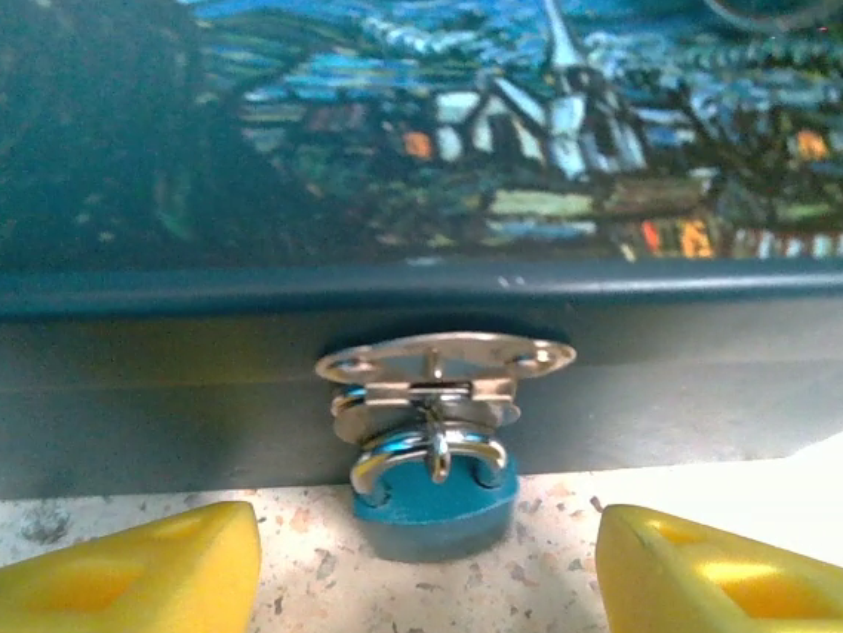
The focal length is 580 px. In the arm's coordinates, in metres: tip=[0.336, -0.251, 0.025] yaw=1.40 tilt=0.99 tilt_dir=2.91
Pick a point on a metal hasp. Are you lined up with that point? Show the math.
Metal hasp: at (445, 365)
Spot straight below the gripper: (426, 534)
Gap right in the picture ≈ -0.001 m
Gap up in the picture ≈ 0.011 m
Picture right, in the arm's axes = (cos(yaw), sin(yaw)) = (cos(1.40), sin(1.40)) = (0.170, 0.985)
Picture up, in the arm's axes = (-sin(yaw), cos(yaw)) = (-0.985, 0.170)
Move = gap right × picture right + gap up × picture up = -0.001 × (0.170, 0.985) + 0.011 × (-0.985, 0.170) = (-0.011, 0.001) m
New position = tip + move = (0.336, -0.251) + (-0.011, 0.001) = (0.325, -0.250) m
Distance to move = √((-0.011)² + 0.001²) = 0.011 m
Lined up (within 0.02 m)? 0.011 < 0.02, so yes
